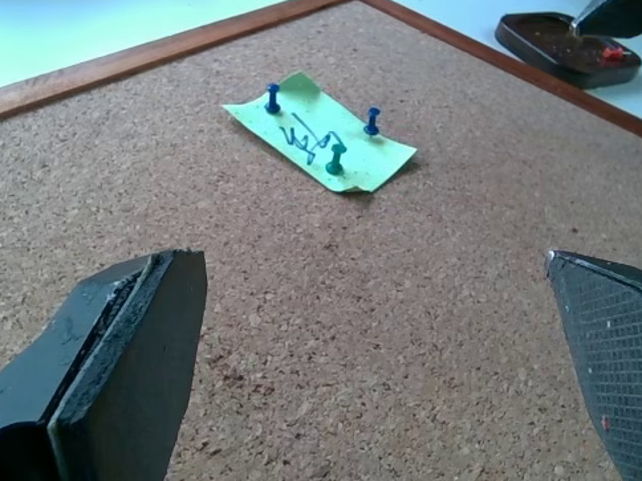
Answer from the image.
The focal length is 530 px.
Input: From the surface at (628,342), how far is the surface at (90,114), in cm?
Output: Close to 21.9 cm.
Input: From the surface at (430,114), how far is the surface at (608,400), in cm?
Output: Close to 21.3 cm.
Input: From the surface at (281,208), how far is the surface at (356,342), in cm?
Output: Close to 6.5 cm.
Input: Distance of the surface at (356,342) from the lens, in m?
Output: Depth: 0.167 m.
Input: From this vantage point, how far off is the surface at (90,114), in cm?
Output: Around 22.5 cm.
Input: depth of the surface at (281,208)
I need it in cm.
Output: I'd estimate 20.6 cm.
